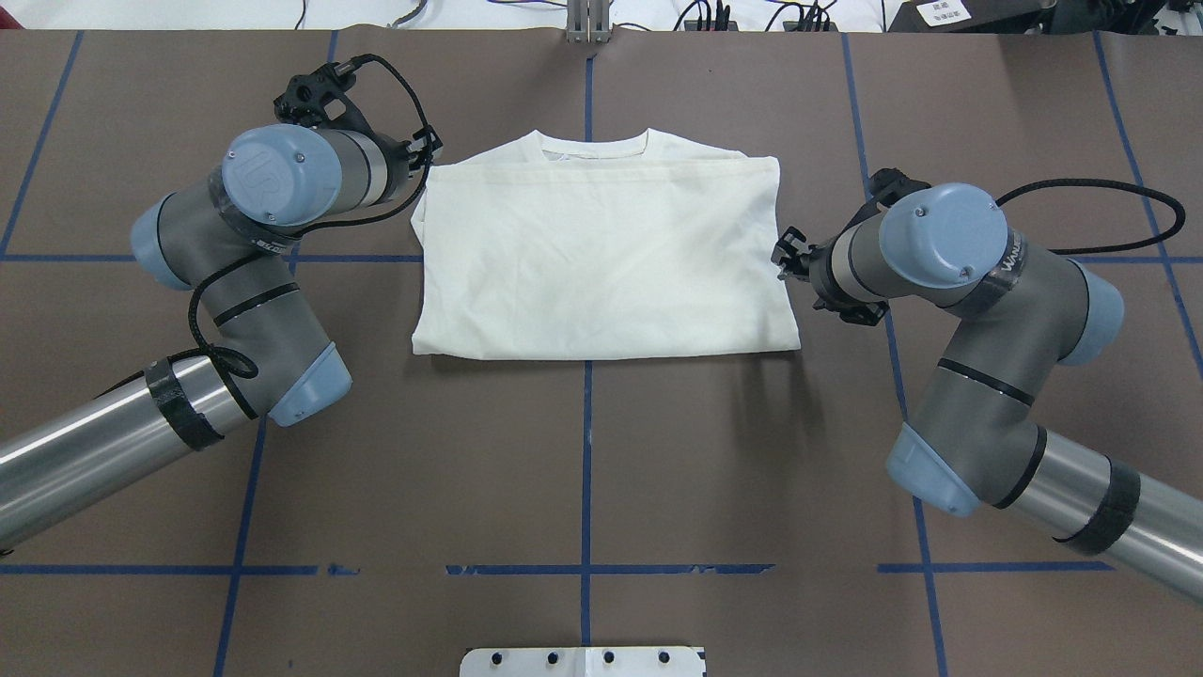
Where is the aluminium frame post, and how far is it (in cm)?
(587, 21), 99.3 cm
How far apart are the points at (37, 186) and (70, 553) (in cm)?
52.7
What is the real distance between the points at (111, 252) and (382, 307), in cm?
38.6
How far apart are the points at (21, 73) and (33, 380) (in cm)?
50.7
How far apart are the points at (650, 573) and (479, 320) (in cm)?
36.8
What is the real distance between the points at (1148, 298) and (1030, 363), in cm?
56.9
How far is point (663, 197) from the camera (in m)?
0.931
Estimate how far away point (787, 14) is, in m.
1.184
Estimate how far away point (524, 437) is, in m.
0.815
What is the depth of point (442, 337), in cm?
81.5
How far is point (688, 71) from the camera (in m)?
1.023
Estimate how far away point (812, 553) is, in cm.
76.7
